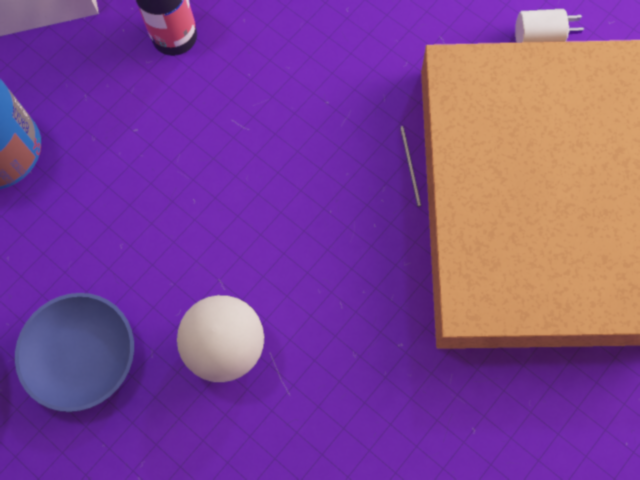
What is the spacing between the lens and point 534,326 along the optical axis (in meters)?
0.64

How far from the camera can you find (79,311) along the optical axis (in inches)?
27.07

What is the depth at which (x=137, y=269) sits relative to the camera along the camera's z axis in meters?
0.71

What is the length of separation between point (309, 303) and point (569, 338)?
0.681 feet

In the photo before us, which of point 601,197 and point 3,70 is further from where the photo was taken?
point 3,70

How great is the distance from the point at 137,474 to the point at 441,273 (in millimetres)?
284

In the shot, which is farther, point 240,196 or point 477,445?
point 240,196

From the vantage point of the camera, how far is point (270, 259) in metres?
0.71

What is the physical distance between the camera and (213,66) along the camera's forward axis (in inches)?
30.12

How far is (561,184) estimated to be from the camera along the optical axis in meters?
0.67

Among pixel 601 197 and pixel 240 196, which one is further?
pixel 240 196

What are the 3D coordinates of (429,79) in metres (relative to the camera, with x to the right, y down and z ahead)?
(0.092, -0.135, 0.704)

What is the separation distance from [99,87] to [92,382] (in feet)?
0.88

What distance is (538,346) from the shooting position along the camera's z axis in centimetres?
67.4

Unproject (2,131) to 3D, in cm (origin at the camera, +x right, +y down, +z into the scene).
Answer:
(-25.1, -8.6, 66.4)

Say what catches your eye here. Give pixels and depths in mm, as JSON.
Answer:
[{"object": "bowl", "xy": [74, 352], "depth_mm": 682}]

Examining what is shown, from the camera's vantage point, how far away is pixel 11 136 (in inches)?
26.75

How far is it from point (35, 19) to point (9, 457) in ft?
1.28
